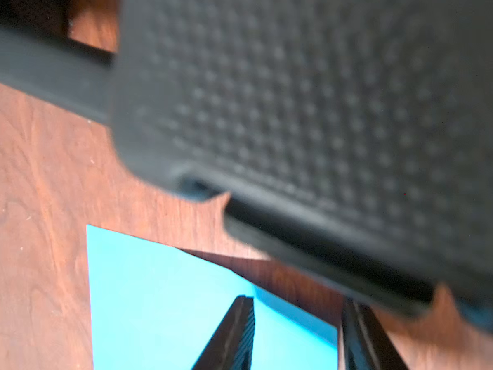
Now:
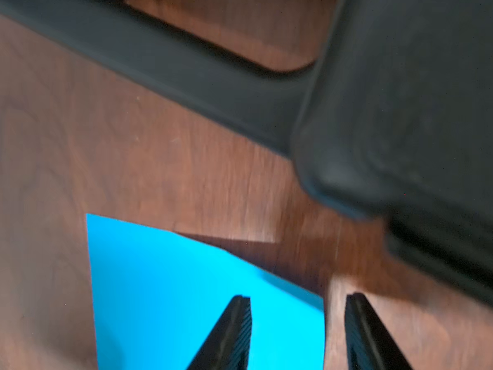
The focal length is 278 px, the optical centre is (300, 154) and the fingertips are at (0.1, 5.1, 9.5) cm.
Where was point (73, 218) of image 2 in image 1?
[43, 247]
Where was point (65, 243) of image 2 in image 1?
[38, 272]
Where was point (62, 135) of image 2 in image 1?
[27, 165]
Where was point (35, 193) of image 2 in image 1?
[8, 225]
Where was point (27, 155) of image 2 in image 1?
out of view
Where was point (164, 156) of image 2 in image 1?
[117, 176]
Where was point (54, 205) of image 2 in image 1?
[26, 235]
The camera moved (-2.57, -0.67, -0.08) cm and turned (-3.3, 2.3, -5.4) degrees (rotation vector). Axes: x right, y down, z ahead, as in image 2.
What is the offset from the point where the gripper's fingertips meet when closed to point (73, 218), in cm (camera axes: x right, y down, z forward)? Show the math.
Same point in image 1: (43, 247)
Lens distortion: small
With the camera's turn undone = (43, 247) rotated by (3.3, -2.3, 5.4) degrees = (19, 207)
Disparity in x = 19 - 73 = -54 px
Pixels from centre = 19 - 300 = -281 px
Depth = (focal length * move right - pixels from centre * move ahead) / disparity = (278 * (-2.57) - (-281) * (-0.08)) / (-54) = (-714.46 - 22.48) / (-54) = -736.94 / (-54) = 13.6 cm
Right of the camera: about -11.1 cm
Down from the camera: about 2.9 cm
From the fingertips = (right, down, depth) - fingertips = (-11.1, 2.9, 13.6) - (0.1, 5.1, 9.5) = (-11.2, -2.2, 4.1) cm
Would the fingertips close on that exact spot? no
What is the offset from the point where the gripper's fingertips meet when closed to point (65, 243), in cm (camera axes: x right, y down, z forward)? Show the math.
Same point in image 1: (38, 272)
Lens distortion: small
With the camera's turn undone = (38, 272) rotated by (3.3, -2.3, 5.4) degrees = (12, 232)
Disparity in x = 12 - 65 = -53 px
Pixels from centre = 12 - 300 = -288 px
Depth = (focal length * move right - pixels from centre * move ahead) / disparity = (278 * (-2.57) - (-288) * (-0.08)) / (-53) = (-714.46 - 23.04) / (-53) = -737.5 / (-53) = 13.9 cm
Right of the camera: about -11.8 cm
Down from the camera: about 4.2 cm
From the fingertips = (right, down, depth) - fingertips = (-11.8, 4.2, 13.9) - (0.1, 5.1, 9.5) = (-11.9, -0.9, 4.4) cm
Would the fingertips close on that exact spot? no
